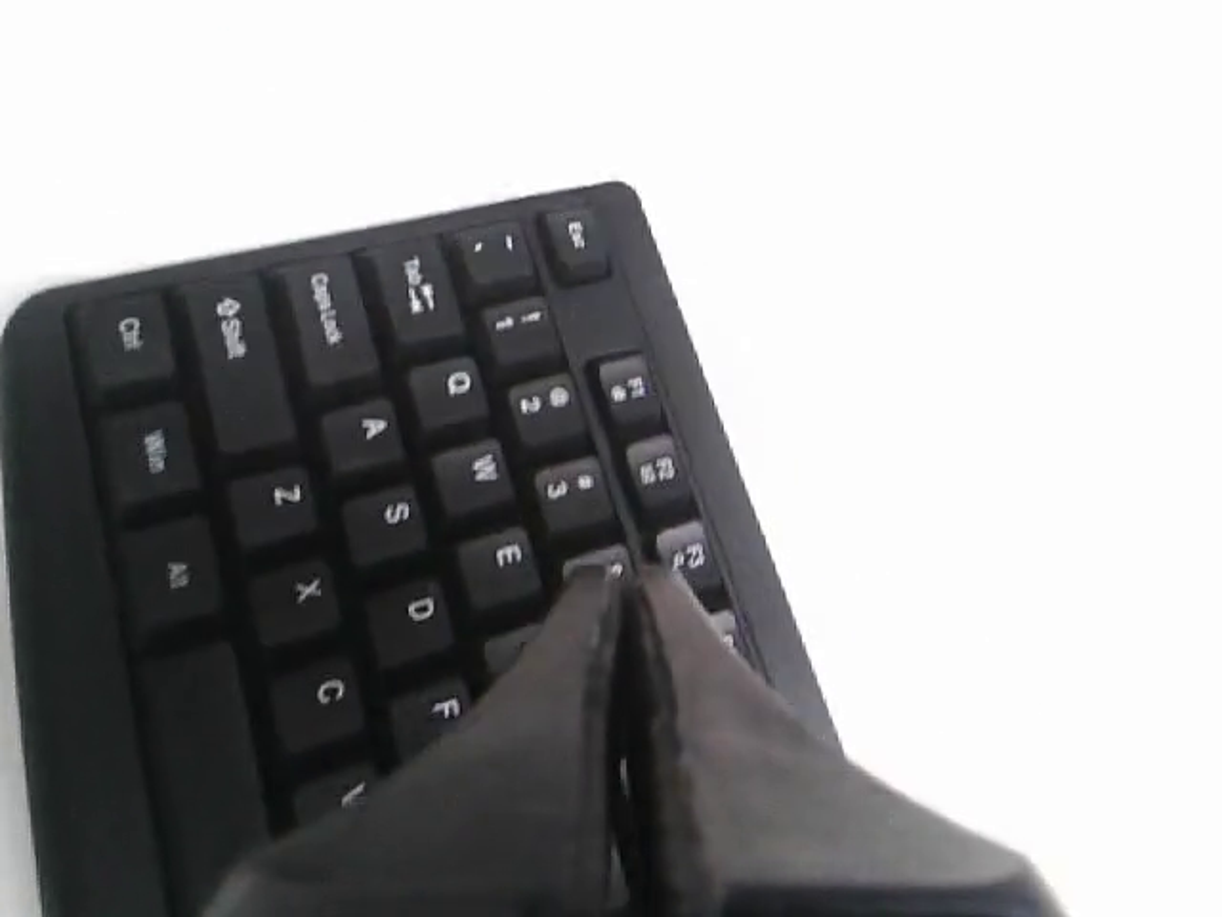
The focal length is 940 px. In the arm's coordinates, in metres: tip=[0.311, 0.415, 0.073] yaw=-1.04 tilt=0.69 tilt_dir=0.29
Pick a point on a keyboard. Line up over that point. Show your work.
Keyboard: pixel (316, 472)
Going straight down, the gripper lands at: (528, 699)
Gap right in the image ~ -0.047 m
Gap up in the image ~ 0.041 m
Image right, in the arm's axes = (cos(yaw), sin(yaw)) = (cos(-1.04), sin(-1.04)) = (0.506, -0.862)
Image up, in the arm's axes = (-sin(yaw), cos(yaw)) = (0.862, 0.506)
Move = gap right * image right + gap up * image up = -0.047 * (0.506, -0.862) + 0.041 * (0.862, 0.506) = (0.012, 0.061) m
Goal = tip + move = (0.311, 0.415) + (0.012, 0.061) = (0.323, 0.476) m
Length of the move = sqrt(0.012**2 + 0.061**2) = 0.062 m
Already lined up (within 0.02 m)? 0.062 >= 0.02, so no
